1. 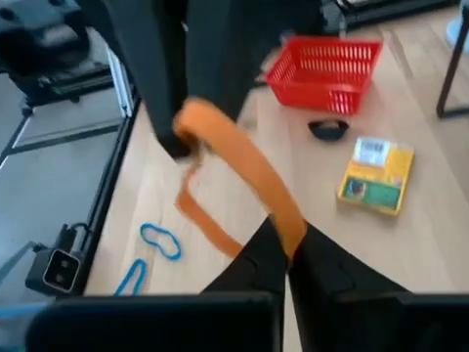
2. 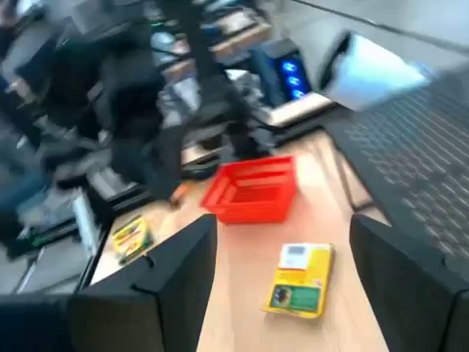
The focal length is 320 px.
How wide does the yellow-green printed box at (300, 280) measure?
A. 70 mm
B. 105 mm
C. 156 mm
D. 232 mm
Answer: A
